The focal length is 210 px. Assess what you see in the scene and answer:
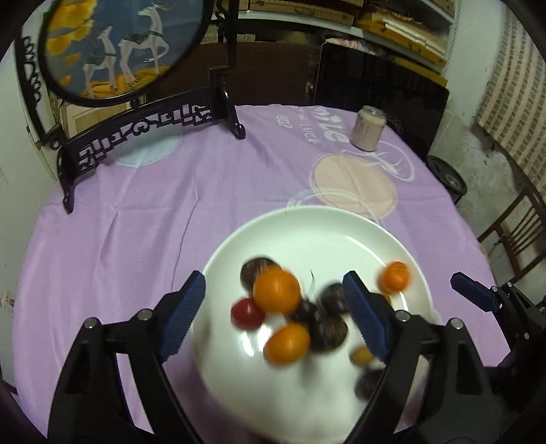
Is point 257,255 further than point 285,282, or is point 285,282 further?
point 257,255

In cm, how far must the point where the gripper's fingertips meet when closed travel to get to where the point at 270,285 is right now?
3.3

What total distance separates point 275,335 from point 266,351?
0.018 meters

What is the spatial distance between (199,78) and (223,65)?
65.8 cm

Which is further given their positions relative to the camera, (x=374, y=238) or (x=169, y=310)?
(x=374, y=238)

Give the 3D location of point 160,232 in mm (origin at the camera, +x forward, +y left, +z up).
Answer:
(241, 144, -19)

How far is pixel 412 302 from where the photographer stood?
0.192 meters

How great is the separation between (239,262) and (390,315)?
0.519 ft

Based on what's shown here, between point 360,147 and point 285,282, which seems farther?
point 360,147

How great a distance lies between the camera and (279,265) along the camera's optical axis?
0.208 meters

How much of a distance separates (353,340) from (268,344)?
0.305 feet

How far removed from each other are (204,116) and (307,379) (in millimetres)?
470

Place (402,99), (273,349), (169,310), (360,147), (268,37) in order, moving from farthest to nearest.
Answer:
(402,99), (268,37), (360,147), (273,349), (169,310)

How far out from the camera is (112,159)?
0.325 m

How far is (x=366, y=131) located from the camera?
380 mm

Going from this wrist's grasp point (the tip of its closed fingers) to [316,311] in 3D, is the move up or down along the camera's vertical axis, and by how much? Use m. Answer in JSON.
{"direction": "down", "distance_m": 0.052}

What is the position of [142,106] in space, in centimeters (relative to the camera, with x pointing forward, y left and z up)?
(28.4, 23.4, 19.9)

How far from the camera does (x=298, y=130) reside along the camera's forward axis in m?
0.429

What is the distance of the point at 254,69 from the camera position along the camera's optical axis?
829 mm

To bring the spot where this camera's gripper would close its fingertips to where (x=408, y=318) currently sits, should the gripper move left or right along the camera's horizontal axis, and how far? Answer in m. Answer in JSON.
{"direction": "right", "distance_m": 0.058}

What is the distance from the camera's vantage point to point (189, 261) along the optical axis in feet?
0.722

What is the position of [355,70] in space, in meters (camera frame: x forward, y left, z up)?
(1.720, -0.879, 1.563)

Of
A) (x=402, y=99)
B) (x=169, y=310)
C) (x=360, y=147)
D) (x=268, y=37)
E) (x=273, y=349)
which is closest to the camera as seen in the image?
(x=169, y=310)

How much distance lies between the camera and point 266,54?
2.560ft

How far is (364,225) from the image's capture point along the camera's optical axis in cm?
24.2

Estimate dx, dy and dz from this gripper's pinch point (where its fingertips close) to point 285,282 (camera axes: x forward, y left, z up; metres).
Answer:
(0.030, -0.010, -0.017)

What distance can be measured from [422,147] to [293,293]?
1.584 metres
